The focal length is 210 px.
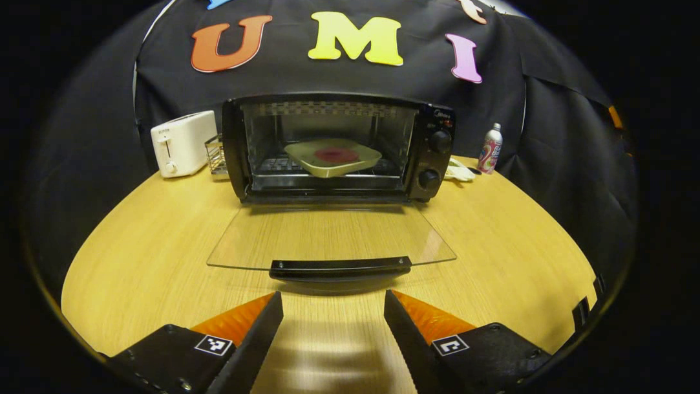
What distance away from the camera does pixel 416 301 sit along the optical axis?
0.388 feet

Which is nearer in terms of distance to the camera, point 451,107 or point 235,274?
point 235,274

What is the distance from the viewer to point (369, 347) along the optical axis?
0.433ft

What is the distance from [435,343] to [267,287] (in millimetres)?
172

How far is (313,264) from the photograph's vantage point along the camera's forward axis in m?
0.17

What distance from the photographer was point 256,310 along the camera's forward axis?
103mm

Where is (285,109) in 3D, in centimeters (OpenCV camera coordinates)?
(-8.2, -13.3, 24.0)

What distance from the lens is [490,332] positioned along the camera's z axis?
0.06 meters

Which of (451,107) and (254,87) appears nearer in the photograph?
(254,87)

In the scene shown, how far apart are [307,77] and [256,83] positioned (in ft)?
0.54

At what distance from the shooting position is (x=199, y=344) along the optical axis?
4.8 centimetres

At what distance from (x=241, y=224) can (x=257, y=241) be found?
0.164 feet

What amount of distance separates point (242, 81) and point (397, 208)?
2.075 feet

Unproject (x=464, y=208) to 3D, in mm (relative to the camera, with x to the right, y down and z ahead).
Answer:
(215, 21, 345)

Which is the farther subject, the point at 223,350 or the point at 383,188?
the point at 383,188

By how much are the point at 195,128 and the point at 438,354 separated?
1.836ft

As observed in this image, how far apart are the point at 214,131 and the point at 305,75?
0.34 meters

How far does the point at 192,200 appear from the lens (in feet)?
0.98

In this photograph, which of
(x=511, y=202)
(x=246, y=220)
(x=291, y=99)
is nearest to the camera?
(x=291, y=99)

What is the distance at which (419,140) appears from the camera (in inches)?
10.65

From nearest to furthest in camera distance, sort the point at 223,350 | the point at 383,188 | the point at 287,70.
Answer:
the point at 223,350 < the point at 383,188 < the point at 287,70

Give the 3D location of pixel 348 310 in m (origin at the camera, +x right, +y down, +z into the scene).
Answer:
(0.000, 0.120, 0.168)

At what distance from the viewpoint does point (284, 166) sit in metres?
0.33
